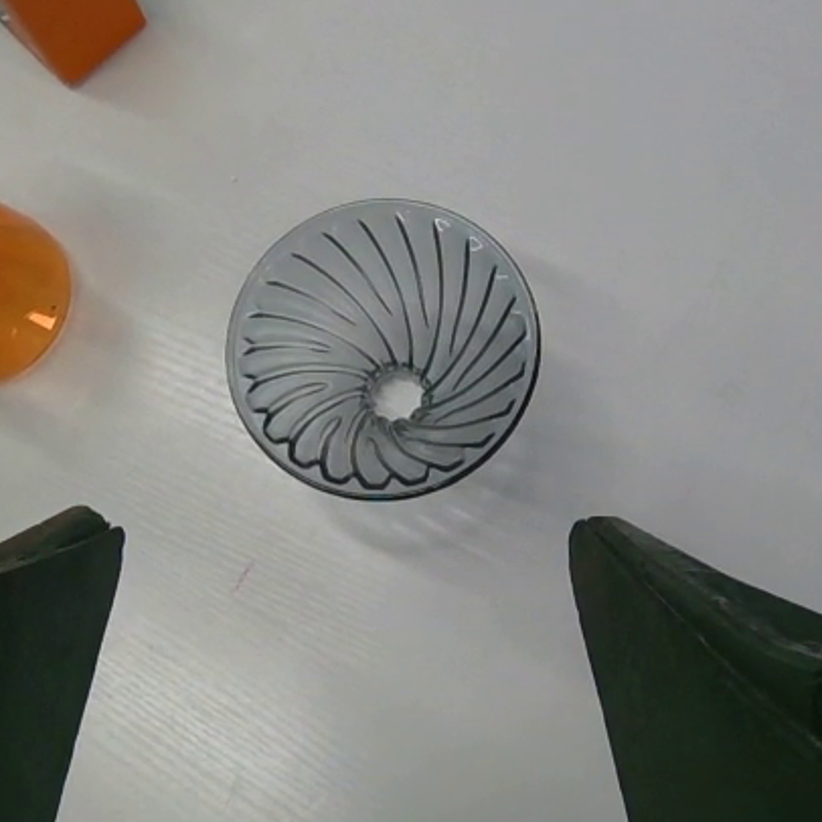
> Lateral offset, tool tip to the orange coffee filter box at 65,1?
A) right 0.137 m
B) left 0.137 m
B
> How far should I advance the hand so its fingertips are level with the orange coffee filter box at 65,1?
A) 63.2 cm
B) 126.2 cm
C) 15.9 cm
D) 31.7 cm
D
